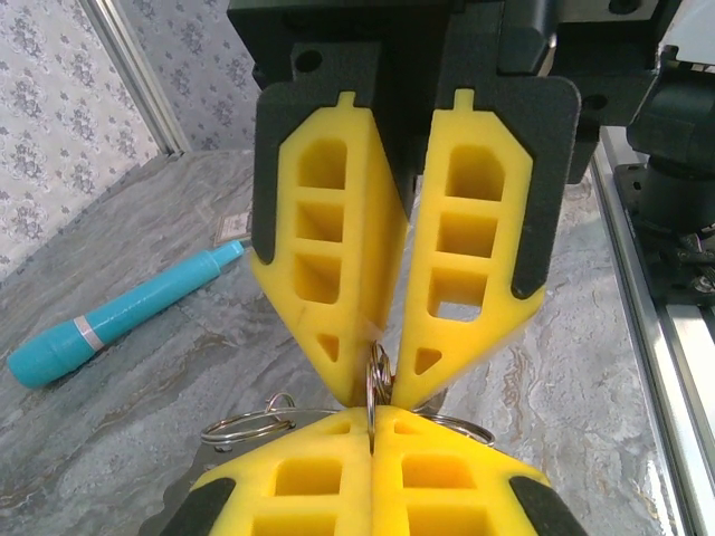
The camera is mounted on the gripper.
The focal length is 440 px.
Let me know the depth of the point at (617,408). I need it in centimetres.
About 28.6 cm.
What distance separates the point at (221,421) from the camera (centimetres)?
About 32.3 cm from the camera.
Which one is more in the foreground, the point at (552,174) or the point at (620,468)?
Pretty sure it's the point at (552,174).
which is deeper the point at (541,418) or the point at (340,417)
The more distant is the point at (541,418).
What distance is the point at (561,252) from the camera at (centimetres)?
Close to 40.4 cm.
